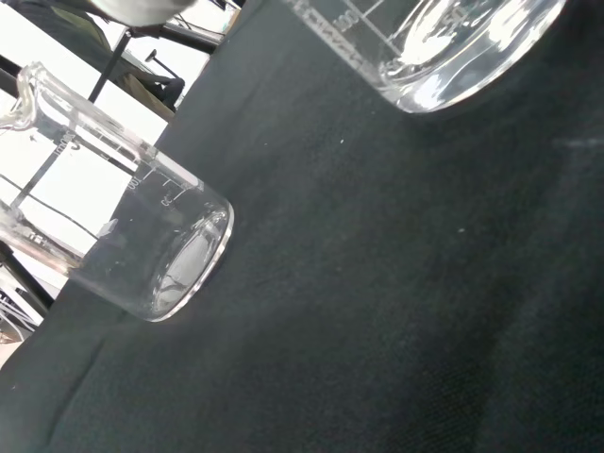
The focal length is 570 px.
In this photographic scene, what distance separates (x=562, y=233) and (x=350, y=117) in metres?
0.124

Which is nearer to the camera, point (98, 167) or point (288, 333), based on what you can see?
point (288, 333)

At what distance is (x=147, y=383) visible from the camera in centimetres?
21.5

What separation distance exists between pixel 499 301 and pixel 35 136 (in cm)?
16.8

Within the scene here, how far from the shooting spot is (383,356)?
4.75 inches

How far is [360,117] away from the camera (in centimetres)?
20.8

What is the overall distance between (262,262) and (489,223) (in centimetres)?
9.6

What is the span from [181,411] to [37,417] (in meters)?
0.172

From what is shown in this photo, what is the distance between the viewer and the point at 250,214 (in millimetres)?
238

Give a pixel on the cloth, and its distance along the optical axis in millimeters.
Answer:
(377, 282), 138 millimeters

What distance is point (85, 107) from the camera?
8.64 inches

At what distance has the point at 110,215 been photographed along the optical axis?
22.3 centimetres

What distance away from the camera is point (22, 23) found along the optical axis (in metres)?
2.083

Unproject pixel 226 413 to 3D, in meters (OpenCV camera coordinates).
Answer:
(-0.021, 0.051, 0.157)

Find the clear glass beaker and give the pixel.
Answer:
[444, 48]

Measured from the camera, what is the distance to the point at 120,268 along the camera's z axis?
0.229 meters

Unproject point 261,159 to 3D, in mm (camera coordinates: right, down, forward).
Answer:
(-20, -32, 271)

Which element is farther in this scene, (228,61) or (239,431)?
(228,61)

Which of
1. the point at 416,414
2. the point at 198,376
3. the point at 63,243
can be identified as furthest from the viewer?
the point at 63,243
